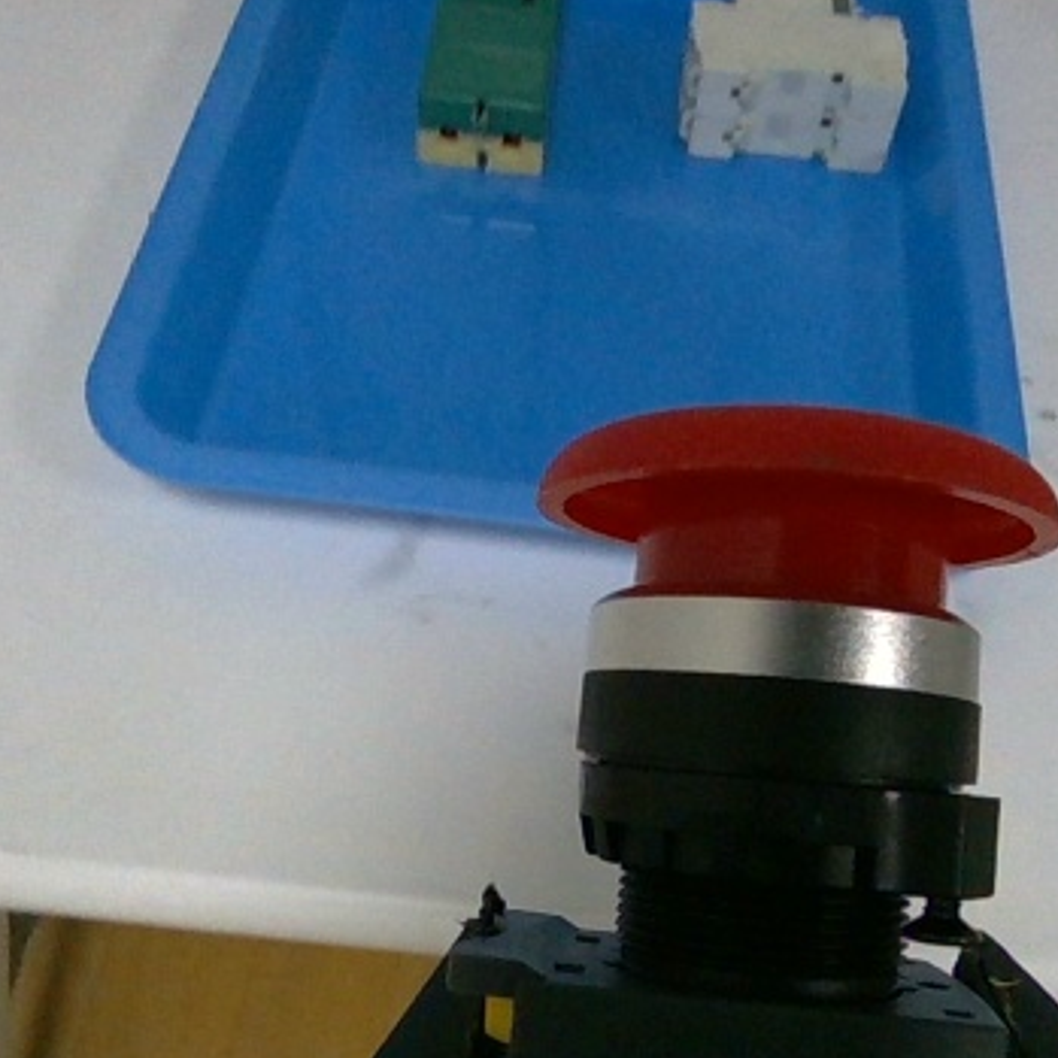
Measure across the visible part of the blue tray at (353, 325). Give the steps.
True span ≈ 26.8 cm
Edge pixels: (150, 225), (995, 225)
Span in pixels = 995 - 150 = 845 px
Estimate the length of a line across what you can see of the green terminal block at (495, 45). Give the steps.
True span ≈ 4.2 cm
Edge pixels: (431, 40), (552, 51)
Span in pixels = sqrt((552 - 431)^2 + (51 - 40)^2) = 121 px
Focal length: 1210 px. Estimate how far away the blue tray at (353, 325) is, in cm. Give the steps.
Distance = focal length * true span / span in pixels = 1210 * 26.8 / 845 = 38.4 cm
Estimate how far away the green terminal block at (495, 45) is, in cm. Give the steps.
Distance = focal length * true span / span in pixels = 1210 * 4.2 / 121 = 42.0 cm
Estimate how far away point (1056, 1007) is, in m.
0.085
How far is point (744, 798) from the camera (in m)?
0.076
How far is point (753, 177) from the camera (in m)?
0.442
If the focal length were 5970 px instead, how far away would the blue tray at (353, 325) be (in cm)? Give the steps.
Distance = focal length * true span / span in pixels = 5970 * 26.8 / 845 = 189.3 cm
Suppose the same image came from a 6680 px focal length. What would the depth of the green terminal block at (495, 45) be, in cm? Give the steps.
Distance = focal length * true span / span in pixels = 6680 * 4.2 / 121 = 231.9 cm
